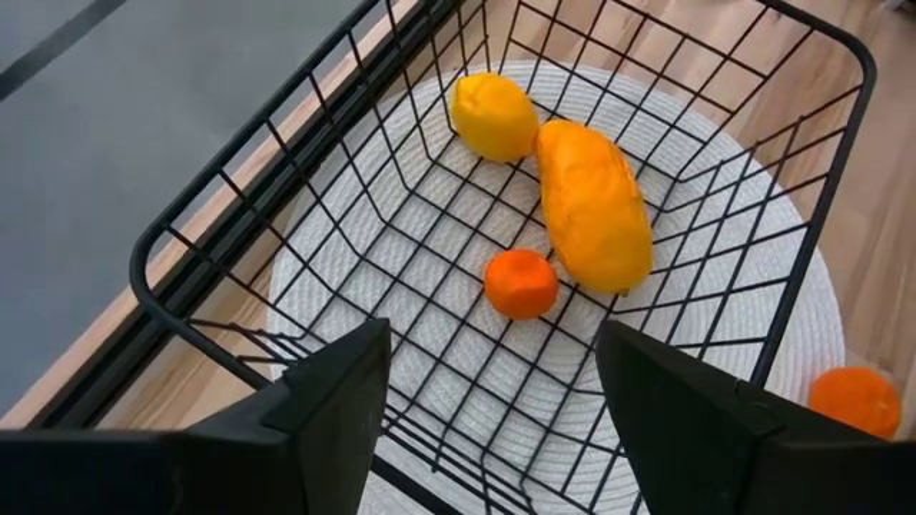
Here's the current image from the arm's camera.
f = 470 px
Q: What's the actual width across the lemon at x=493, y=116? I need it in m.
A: 0.058 meters.
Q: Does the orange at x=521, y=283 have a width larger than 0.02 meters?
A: Yes.
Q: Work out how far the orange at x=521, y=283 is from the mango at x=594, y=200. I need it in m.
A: 0.062 meters.
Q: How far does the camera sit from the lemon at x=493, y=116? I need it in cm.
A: 29.8 centimeters.
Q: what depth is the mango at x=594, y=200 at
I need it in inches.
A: 10.3 inches.
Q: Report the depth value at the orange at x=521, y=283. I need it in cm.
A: 26.5 centimeters.
